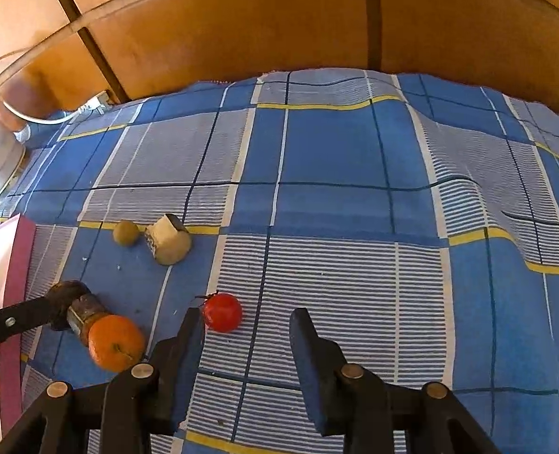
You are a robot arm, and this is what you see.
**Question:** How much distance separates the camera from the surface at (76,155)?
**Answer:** around 32.6 cm

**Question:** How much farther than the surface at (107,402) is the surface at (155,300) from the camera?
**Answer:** around 14.9 cm

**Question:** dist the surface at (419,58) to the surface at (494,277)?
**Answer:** around 29.7 cm

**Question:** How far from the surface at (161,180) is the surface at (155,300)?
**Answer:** around 12.5 cm

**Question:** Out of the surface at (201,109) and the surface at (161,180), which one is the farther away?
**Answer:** the surface at (201,109)

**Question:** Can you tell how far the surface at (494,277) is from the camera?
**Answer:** around 15.7 cm

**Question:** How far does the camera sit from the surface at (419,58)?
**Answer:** around 30.5 cm

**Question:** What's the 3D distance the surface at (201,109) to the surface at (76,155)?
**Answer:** around 19.5 cm

